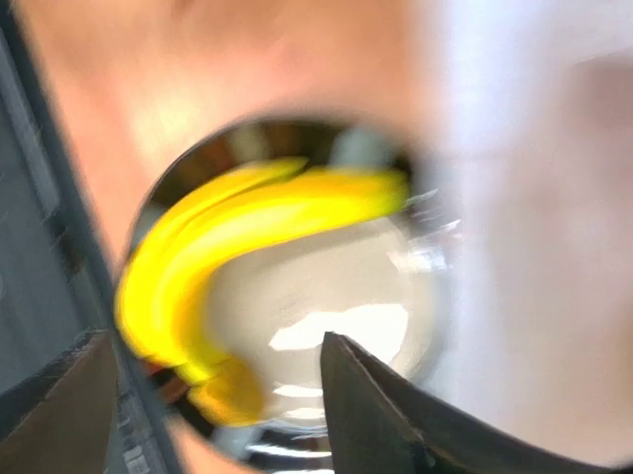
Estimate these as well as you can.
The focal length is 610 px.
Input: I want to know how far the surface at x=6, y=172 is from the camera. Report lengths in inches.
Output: 16.4
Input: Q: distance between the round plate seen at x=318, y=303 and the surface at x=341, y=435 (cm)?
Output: 25.9
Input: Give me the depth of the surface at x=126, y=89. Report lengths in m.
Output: 0.392
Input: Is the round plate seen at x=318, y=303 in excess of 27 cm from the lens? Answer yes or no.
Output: yes
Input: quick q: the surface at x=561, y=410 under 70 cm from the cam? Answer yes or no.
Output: yes
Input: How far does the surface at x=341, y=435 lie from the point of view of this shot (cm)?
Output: 12.0
